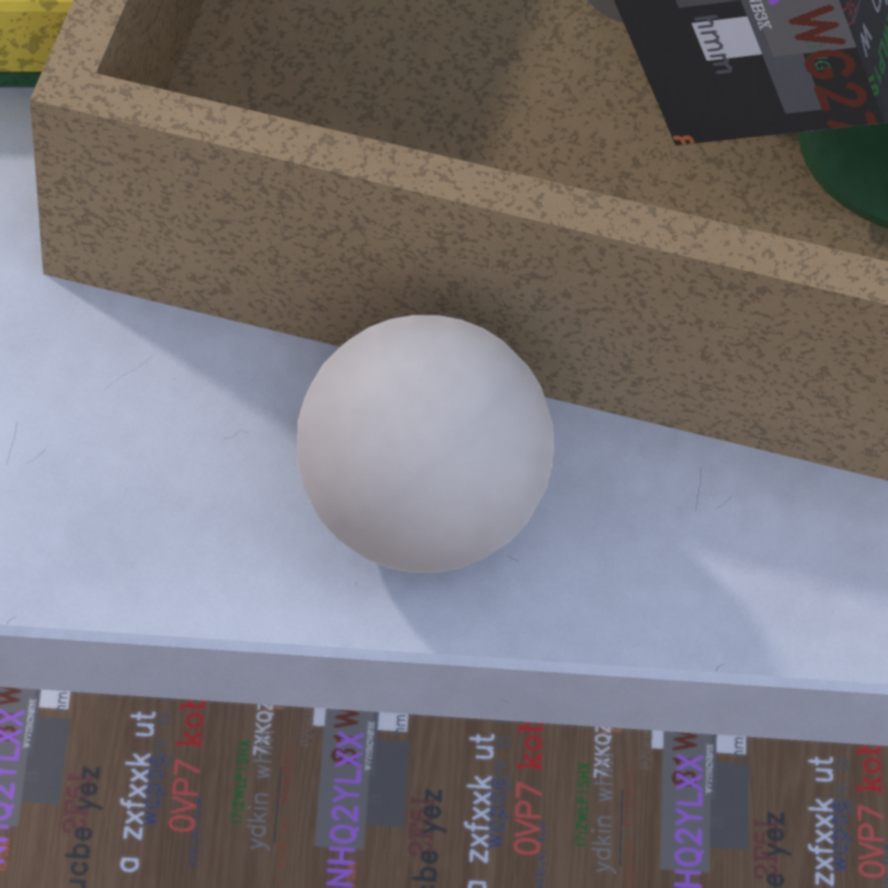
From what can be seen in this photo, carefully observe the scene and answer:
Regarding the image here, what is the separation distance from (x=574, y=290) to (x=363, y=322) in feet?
0.22

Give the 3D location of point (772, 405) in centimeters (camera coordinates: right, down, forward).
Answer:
(8.7, -1.0, 101.7)

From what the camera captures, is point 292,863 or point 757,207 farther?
point 292,863

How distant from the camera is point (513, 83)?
110.1 centimetres

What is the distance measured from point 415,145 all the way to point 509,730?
721 mm

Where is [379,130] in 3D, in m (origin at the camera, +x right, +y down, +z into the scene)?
(-0.018, -0.089, 1.089)

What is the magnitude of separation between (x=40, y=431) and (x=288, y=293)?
0.08 meters

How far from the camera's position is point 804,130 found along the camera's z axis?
3.245 ft

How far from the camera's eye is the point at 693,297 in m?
0.99

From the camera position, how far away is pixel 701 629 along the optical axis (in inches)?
39.42

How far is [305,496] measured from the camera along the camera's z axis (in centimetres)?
102.0

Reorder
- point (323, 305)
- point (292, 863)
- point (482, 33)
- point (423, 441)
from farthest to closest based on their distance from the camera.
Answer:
1. point (292, 863)
2. point (482, 33)
3. point (323, 305)
4. point (423, 441)

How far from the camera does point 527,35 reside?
1.11 meters

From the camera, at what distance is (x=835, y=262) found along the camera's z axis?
97.7 centimetres

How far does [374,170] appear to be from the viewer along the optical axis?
988mm

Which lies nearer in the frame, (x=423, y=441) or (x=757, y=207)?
(x=423, y=441)

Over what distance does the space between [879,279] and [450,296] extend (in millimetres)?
117

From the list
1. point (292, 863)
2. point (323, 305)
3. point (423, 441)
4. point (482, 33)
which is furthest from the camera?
point (292, 863)

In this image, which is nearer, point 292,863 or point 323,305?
point 323,305

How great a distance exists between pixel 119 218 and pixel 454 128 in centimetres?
11.3

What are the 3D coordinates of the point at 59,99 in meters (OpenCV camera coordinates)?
(-0.100, -0.090, 0.998)

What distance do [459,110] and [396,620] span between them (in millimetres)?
171

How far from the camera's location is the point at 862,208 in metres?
1.07
